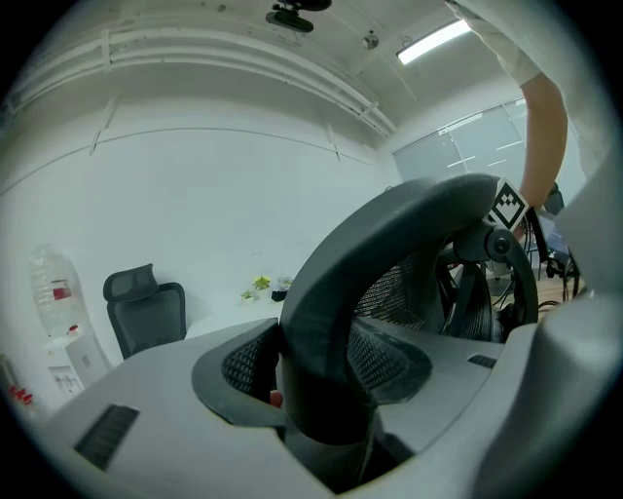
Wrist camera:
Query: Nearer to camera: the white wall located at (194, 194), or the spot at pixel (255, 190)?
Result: the white wall located at (194, 194)
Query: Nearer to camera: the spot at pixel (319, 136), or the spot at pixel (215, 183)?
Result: the spot at pixel (215, 183)
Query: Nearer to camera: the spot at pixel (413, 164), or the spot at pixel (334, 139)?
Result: the spot at pixel (334, 139)
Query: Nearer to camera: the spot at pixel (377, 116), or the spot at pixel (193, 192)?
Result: the spot at pixel (193, 192)
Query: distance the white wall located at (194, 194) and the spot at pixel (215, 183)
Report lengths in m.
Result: 0.18 meters
